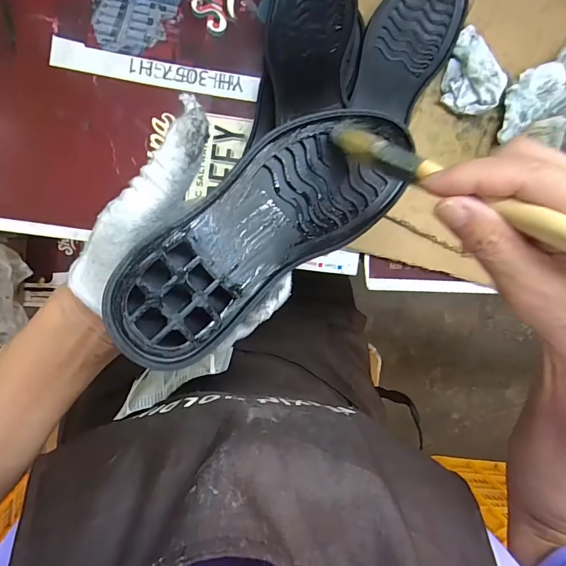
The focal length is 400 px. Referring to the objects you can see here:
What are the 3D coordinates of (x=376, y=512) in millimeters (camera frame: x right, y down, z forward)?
(42, 103, 178)

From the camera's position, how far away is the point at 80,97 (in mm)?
350

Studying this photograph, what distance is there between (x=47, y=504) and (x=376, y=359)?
51.4 centimetres

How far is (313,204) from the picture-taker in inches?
9.28

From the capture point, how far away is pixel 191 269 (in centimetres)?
19.2

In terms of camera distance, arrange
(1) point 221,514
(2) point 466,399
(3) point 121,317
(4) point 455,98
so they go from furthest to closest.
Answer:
1. (2) point 466,399
2. (4) point 455,98
3. (3) point 121,317
4. (1) point 221,514

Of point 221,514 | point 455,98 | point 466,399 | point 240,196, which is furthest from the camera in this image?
point 466,399

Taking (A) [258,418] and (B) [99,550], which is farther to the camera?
(A) [258,418]

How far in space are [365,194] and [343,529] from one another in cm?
18.5

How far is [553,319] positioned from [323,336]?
25.3 cm

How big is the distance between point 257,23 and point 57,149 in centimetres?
21.4

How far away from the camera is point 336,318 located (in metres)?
0.474

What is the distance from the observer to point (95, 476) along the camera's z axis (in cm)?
19.0

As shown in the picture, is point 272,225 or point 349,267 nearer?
point 272,225

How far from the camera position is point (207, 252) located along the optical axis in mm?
196

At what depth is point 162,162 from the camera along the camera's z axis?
0.609 ft

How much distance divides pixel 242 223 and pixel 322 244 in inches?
2.15

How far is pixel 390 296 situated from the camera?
1.236 metres

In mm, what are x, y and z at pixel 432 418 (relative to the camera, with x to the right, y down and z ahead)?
(493, 444, 1299)

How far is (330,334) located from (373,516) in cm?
26.8

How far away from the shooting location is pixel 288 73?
333 mm

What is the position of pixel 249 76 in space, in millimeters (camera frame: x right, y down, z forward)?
(-31, -191, 365)

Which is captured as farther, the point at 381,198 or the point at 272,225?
the point at 381,198
